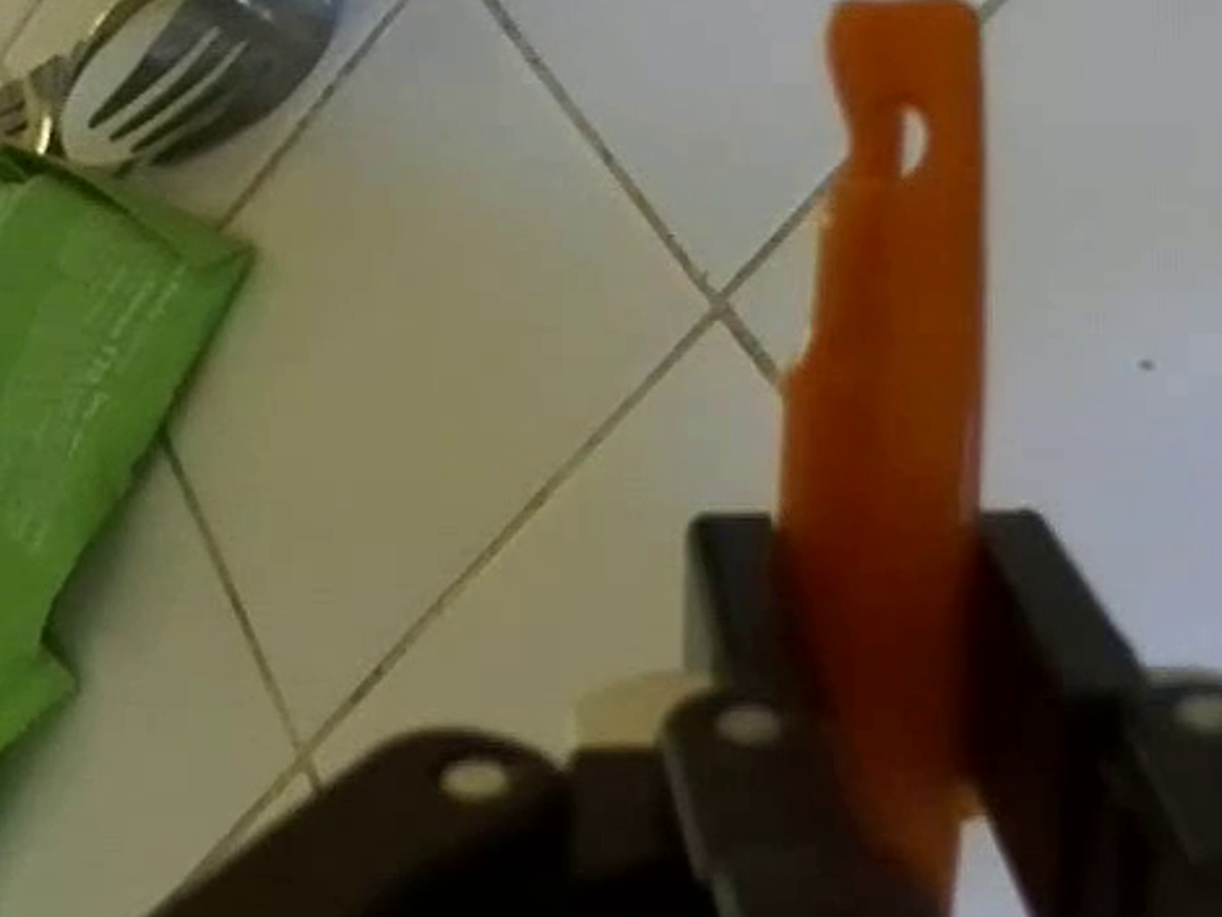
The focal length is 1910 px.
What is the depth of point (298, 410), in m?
0.375
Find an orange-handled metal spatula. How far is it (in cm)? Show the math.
Location: (897, 321)
Edges: (783, 452), (981, 454)
Apparent size = √((981 - 783)² + (454 - 452)²) = 198 px
Physical size ≈ 1.6 cm
Depth = focal length × physical size / apparent size = 1910 × 1.6 / 198 = 15.4 cm
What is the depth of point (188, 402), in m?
0.399
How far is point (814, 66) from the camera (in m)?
0.311
